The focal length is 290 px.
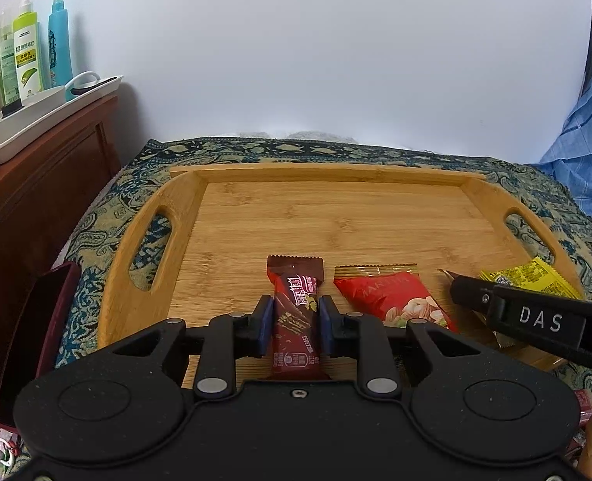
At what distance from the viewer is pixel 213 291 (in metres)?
0.190

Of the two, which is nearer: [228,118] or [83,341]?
[83,341]

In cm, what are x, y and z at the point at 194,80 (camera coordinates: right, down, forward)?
(-17.1, -26.6, 40.9)

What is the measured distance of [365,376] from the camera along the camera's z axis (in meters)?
0.065

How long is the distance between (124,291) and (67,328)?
0.087 m

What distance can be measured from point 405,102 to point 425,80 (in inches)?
2.29

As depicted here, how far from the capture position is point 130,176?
1.153 ft

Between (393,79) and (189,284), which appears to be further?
(393,79)

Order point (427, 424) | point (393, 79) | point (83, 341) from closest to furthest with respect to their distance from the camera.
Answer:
point (427, 424), point (83, 341), point (393, 79)

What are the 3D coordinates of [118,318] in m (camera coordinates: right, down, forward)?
(-0.101, 0.045, 0.139)

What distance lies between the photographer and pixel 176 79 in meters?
0.403

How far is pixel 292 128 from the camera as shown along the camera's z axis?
1.563ft

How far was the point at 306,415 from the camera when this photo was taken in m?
0.053

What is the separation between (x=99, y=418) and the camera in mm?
42

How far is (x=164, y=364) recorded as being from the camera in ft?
0.222

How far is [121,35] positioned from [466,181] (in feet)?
1.901

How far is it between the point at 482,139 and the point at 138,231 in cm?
63.2
